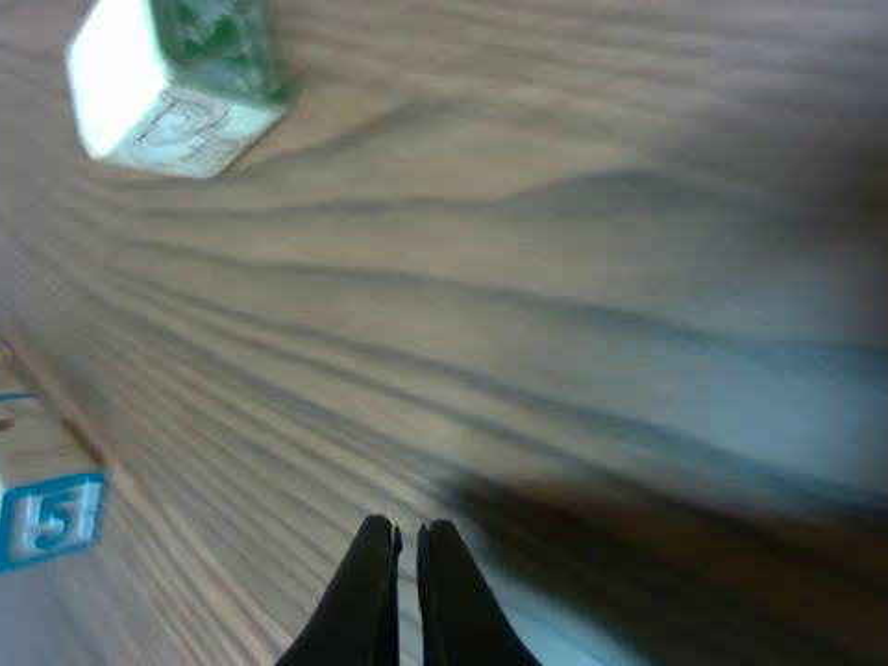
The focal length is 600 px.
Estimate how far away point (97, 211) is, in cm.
18.8
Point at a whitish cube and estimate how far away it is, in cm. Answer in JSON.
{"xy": [180, 95], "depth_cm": 11.7}
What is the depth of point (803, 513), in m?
0.076
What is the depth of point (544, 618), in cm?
9.9
